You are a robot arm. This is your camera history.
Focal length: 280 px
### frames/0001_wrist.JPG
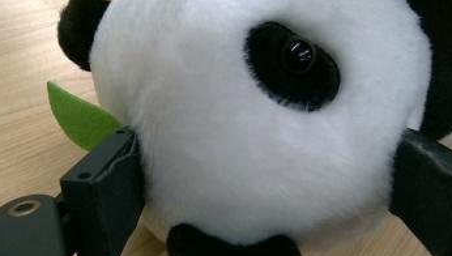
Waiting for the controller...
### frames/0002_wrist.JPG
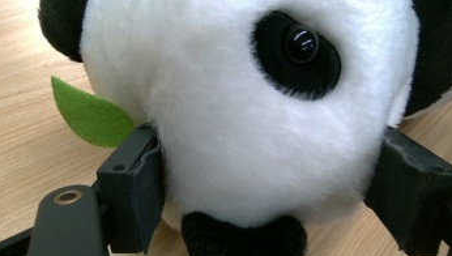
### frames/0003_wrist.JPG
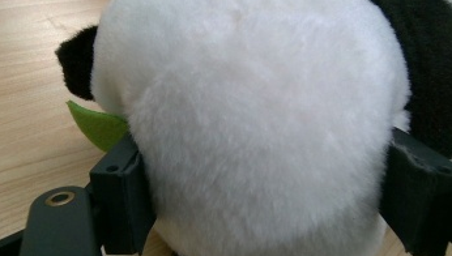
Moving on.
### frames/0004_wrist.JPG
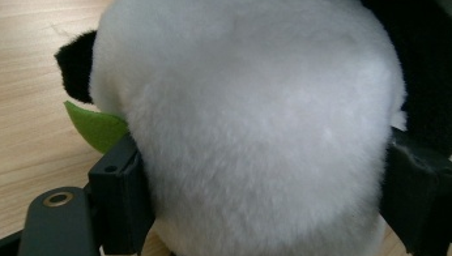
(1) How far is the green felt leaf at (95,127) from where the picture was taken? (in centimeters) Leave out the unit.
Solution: 10.2
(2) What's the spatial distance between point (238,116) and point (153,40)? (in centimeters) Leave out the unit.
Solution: 3.6
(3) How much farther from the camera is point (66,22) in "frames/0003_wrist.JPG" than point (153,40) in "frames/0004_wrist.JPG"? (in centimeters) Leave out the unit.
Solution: 13.1
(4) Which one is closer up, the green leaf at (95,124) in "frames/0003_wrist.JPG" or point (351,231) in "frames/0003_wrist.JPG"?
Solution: point (351,231) in "frames/0003_wrist.JPG"
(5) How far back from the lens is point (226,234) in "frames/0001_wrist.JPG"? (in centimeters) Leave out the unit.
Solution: 7.6
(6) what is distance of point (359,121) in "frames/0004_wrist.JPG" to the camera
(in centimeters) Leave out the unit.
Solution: 8.0
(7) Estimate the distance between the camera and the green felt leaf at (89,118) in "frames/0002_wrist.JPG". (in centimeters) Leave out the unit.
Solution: 10.7
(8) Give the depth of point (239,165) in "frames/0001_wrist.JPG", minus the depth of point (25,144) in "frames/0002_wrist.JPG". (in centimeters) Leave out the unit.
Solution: -6.5
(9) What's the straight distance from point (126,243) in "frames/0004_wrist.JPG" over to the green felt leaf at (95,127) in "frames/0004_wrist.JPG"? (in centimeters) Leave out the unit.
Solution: 4.7
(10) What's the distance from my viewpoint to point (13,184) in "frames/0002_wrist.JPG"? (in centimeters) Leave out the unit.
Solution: 12.8
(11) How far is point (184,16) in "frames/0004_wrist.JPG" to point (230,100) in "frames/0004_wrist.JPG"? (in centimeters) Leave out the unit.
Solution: 3.1
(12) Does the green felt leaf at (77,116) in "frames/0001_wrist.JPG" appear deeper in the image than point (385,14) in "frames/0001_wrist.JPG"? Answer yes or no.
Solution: Yes
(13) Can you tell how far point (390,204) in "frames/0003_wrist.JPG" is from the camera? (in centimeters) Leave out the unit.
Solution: 7.5
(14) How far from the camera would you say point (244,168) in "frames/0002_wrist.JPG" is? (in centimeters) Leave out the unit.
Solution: 8.4
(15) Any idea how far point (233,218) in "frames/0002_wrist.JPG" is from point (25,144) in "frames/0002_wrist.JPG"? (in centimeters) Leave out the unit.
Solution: 11.9
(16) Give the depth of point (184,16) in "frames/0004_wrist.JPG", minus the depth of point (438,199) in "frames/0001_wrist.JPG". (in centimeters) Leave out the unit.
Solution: 2.4
